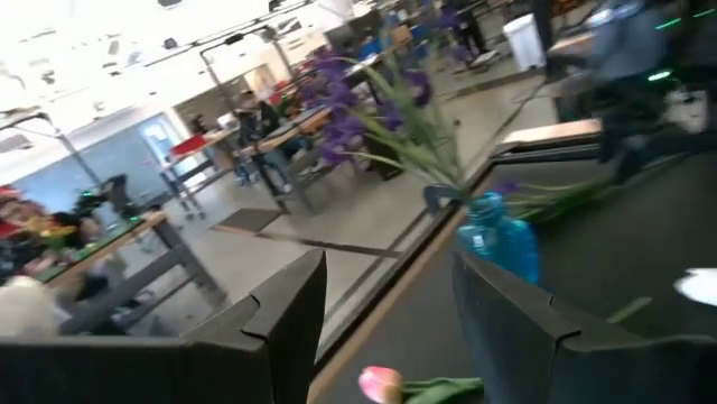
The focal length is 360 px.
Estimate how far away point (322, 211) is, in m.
4.16
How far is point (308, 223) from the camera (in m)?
4.03
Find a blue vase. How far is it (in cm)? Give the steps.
Pixel: (496, 236)
Opposite edges: (468, 215), (536, 248)
Span in the image = √((536 − 468)² + (248 − 215)²) = 76 px
True span ≈ 9.1 cm
Distance from the camera = focal length × true span / span in the image = 360 × 9.1 / 76 = 43.1 cm
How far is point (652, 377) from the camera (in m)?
0.04
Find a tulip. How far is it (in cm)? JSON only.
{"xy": [379, 379], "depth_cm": 41.1}
